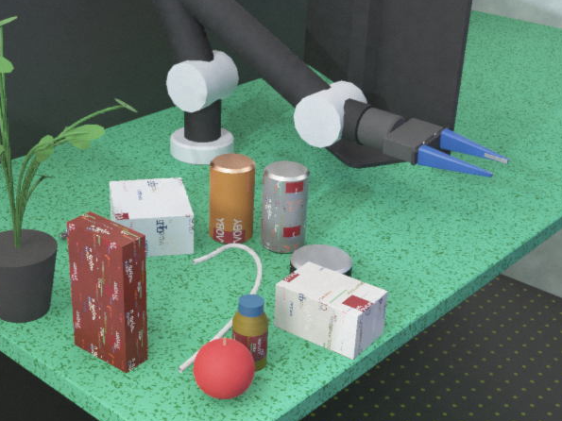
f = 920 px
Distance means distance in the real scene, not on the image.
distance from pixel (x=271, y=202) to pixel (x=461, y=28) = 0.40 metres
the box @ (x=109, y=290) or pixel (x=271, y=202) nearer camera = the box @ (x=109, y=290)
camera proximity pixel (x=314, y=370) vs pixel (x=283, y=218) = pixel (x=314, y=370)
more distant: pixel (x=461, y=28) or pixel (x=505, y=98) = pixel (x=505, y=98)
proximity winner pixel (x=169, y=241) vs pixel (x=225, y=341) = pixel (x=225, y=341)
